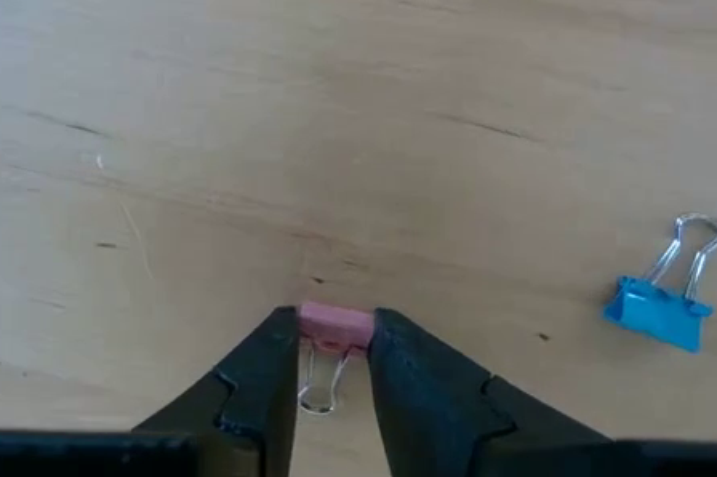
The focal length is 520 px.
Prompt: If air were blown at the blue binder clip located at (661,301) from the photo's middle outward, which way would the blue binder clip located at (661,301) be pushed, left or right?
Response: Right.

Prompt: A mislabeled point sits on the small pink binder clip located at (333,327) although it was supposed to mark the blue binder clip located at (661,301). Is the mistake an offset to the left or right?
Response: Left.

